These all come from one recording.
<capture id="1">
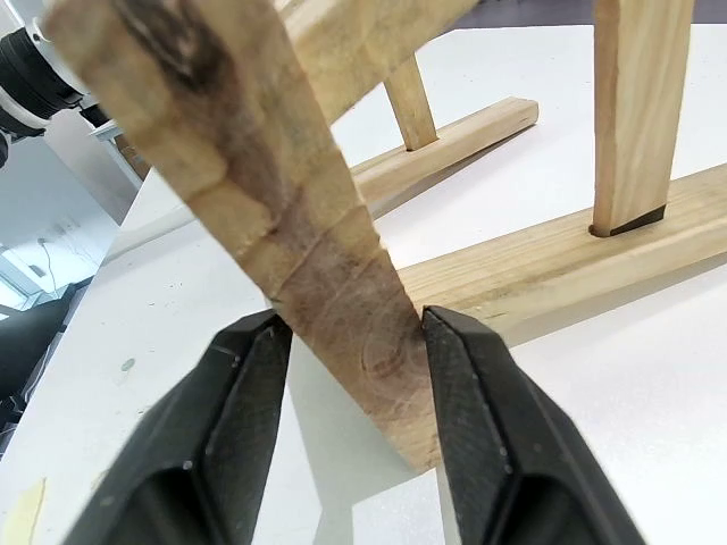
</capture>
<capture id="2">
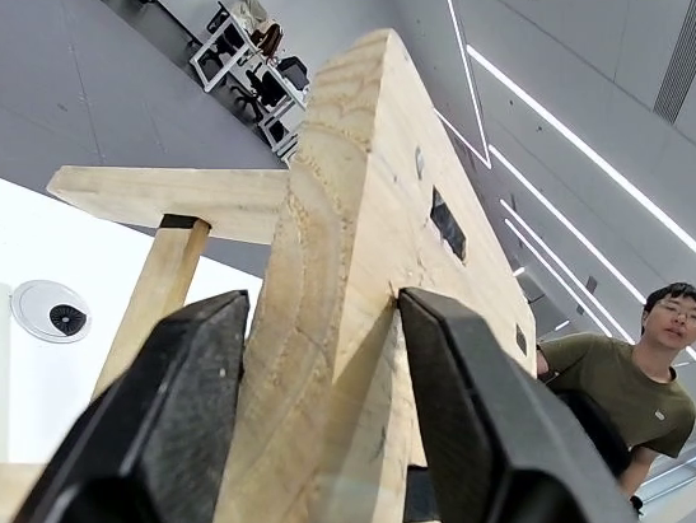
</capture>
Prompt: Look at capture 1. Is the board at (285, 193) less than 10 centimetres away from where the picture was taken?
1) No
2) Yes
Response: 2

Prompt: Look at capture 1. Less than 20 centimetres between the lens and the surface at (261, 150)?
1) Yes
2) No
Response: 1

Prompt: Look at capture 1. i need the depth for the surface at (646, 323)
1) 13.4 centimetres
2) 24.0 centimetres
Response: 1

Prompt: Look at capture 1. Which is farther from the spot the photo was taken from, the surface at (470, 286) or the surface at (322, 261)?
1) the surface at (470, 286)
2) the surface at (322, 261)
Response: 1

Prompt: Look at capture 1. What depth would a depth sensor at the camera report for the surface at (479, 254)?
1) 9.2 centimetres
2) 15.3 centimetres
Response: 2

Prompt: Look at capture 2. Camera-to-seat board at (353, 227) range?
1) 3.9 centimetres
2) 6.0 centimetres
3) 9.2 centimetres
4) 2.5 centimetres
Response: 3

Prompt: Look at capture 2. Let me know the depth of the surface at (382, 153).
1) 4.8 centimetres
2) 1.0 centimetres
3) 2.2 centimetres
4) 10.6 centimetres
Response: 4

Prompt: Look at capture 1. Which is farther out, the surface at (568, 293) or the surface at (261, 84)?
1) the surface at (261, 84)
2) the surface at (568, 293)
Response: 2

